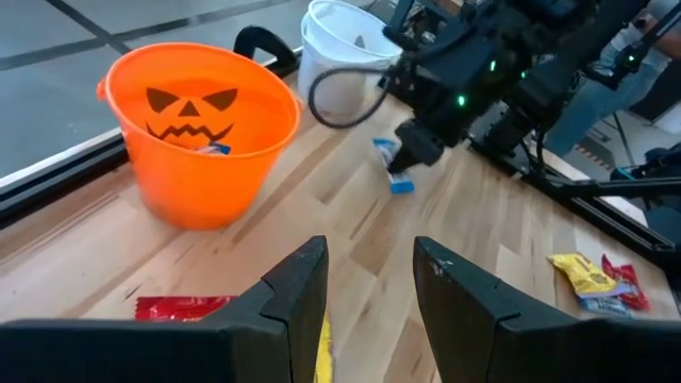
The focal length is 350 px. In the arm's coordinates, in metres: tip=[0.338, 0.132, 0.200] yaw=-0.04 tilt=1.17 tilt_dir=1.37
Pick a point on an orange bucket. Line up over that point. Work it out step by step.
Orange bucket: pixel (193, 97)
Where the gripper would land: below the image
Error right in the image ≈ -0.122 m
Error up in the image ≈ 0.249 m
Image right, in the arm's axes = (cos(yaw), sin(yaw)) = (cos(-0.04), sin(-0.04)) = (0.999, -0.040)
Image up, in the arm's axes = (-sin(yaw), cos(yaw)) = (0.040, 0.999)
Move = error right × image right + error up × image up = -0.122 × (0.999, -0.040) + 0.249 × (0.040, 0.999) = (-0.112, 0.254) m
Goal = tip + move = (0.338, 0.132) + (-0.112, 0.254) = (0.226, 0.386) m
Distance to move = √((-0.112)² + 0.254²) = 0.278 m
Lined up already (within 0.02 m)? 0.278 ≥ 0.02, so no
